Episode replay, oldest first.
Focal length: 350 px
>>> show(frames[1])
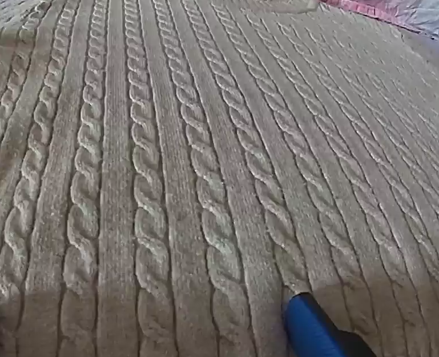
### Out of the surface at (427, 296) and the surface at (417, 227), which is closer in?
surface at (427, 296)

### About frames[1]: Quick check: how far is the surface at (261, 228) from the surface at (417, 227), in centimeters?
9.1

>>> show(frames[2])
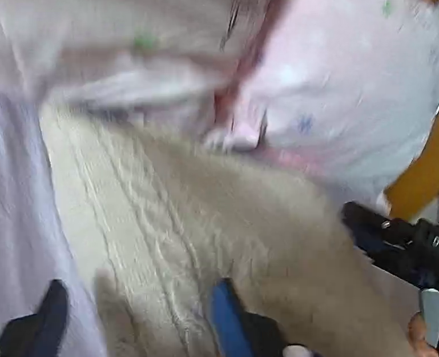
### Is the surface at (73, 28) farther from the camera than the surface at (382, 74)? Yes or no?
no

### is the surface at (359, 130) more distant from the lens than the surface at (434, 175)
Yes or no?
no

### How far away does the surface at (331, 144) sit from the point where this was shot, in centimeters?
46.5

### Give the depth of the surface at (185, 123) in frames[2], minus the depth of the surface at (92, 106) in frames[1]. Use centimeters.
17.0

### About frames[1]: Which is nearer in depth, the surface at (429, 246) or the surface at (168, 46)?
surface at (429, 246)

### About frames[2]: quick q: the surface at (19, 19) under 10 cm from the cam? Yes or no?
no

